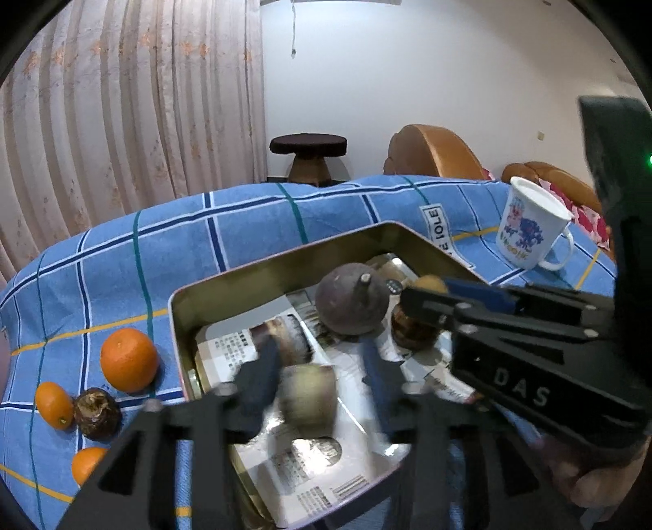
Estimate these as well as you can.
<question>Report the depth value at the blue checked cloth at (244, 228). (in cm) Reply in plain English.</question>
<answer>About 21.0 cm.</answer>
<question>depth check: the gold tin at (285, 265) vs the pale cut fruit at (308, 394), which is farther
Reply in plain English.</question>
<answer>The gold tin is deeper.</answer>
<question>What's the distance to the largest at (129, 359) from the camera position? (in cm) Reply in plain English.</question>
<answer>It's 12.0 cm away.</answer>
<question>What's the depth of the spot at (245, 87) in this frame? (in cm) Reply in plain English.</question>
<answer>148.8 cm.</answer>
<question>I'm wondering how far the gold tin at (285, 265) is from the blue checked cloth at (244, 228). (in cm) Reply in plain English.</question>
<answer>~6.0 cm</answer>
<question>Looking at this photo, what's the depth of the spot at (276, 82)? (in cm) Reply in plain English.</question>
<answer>173.2 cm or so.</answer>
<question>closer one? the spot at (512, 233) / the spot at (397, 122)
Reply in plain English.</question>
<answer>The spot at (512, 233) is closer to the camera.</answer>
